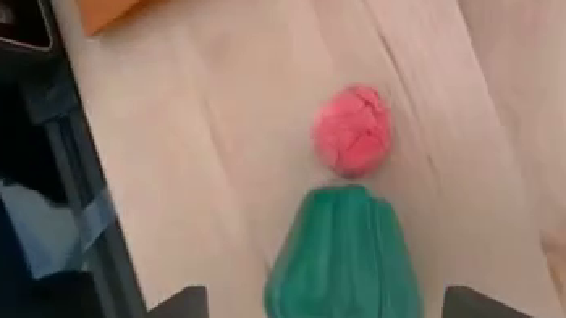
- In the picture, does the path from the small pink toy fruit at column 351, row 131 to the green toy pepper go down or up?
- Down
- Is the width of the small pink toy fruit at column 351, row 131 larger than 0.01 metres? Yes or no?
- Yes
